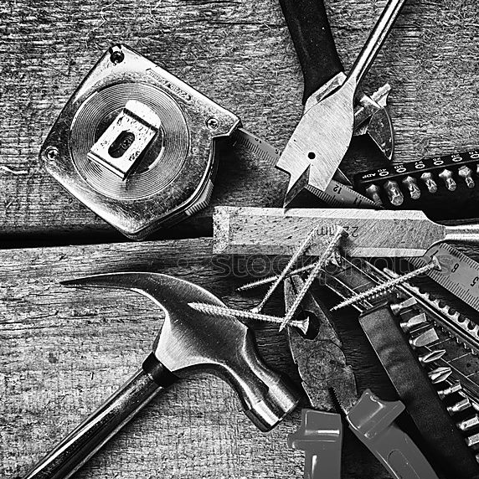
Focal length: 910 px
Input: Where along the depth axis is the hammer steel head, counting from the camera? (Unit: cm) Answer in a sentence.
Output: The hammer steel head sits 39.3 cm from the camera.
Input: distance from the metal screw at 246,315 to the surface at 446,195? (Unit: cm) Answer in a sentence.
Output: A string stretched from the metal screw at 246,315 to the surface at 446,195 would measure 11.3 cm.
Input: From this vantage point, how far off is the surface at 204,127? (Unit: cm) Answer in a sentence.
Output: The surface at 204,127 is at a depth of 41.1 cm.
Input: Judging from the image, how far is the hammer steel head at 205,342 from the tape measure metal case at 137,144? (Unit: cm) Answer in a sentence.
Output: The Euclidean distance from the hammer steel head at 205,342 to the tape measure metal case at 137,144 measures 9.5 cm.
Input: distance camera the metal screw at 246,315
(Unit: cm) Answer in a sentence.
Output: The metal screw at 246,315 is at a depth of 39.9 cm.
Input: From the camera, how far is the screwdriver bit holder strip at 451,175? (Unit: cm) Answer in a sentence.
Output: The camera depth at the screwdriver bit holder strip at 451,175 is 41.7 cm.
